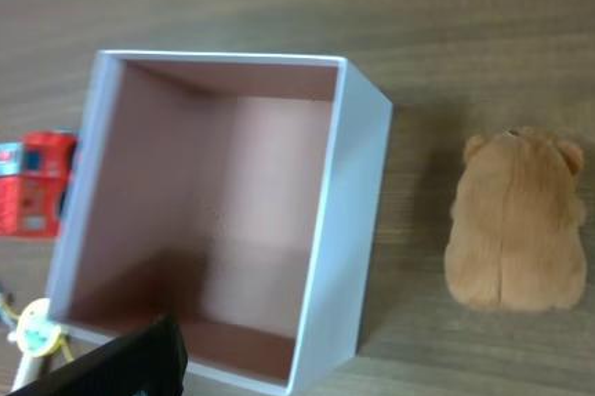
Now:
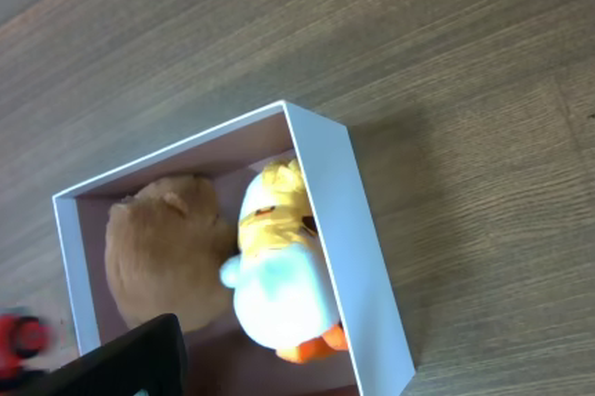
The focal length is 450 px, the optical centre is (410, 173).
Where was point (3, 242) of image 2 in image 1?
[42, 83]
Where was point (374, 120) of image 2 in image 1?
[419, 81]
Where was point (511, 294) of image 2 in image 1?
hidden
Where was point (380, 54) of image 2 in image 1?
[446, 20]
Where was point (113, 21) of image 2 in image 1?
out of view
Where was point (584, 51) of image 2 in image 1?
out of view
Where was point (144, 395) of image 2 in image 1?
on the gripper
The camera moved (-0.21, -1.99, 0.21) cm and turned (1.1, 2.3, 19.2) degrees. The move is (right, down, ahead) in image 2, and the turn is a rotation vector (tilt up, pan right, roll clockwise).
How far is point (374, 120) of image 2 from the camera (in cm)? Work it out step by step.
Same point in image 1: (419, 81)
Lens distortion: small
Without the rotation = (419, 81) rotated by (-1.1, -2.3, -19.2) degrees = (372, 95)
Disparity in y = 95 - 120 = -25 px
Pixels from centre = 95 - 173 = -78 px
Depth = (focal length · move down - pixels from centre · move ahead) / disparity = (450 · (-1.99) - (-78) · 0.21) / (-25) = (-895.5 - (-16.38)) / (-25) = -879.12 / (-25) = 35.2 cm
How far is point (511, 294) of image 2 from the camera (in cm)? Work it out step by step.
Same point in image 1: hidden, so can't triangulate
Depth by eye ≈ 30.7 cm
